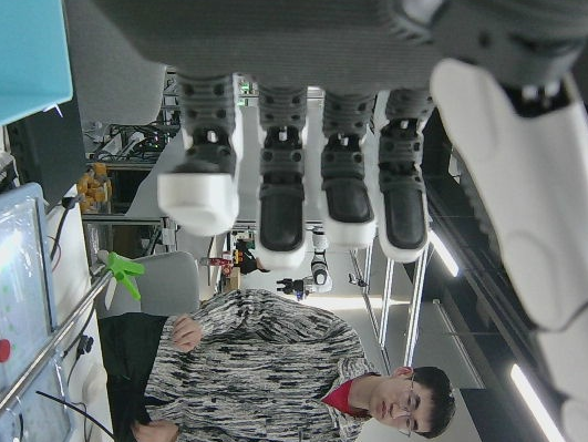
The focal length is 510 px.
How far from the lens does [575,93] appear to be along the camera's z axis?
0.095 metres

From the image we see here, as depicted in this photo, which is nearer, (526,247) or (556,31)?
(556,31)

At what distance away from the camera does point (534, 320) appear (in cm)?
10.8

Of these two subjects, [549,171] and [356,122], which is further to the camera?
[356,122]

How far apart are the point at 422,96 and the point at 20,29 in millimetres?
589

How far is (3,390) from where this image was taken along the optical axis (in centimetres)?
66.7

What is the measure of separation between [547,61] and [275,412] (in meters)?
1.744

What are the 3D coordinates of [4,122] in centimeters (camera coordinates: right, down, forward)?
(-26.9, -9.2, 47.0)

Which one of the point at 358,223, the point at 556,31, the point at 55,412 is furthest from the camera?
the point at 55,412

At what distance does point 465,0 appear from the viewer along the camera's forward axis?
6.9 cm

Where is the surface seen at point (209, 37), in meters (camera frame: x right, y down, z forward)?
(-0.015, -0.032, 0.089)

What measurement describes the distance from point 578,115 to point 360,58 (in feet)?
0.129

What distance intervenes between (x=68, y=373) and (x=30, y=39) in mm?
760

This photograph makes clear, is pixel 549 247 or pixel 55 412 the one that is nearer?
pixel 549 247

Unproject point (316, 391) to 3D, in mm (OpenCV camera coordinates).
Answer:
(74, 572, 1729)

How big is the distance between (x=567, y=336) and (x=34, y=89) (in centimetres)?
66.8

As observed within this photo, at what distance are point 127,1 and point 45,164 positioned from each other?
3.066 feet

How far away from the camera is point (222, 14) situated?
8.3cm

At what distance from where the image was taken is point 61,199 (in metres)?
1.028

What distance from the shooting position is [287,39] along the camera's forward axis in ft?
0.288

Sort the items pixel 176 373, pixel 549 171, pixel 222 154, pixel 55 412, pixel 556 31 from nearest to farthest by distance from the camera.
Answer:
pixel 556 31, pixel 549 171, pixel 222 154, pixel 55 412, pixel 176 373

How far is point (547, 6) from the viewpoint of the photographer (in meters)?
0.064

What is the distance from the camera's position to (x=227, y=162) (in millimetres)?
180
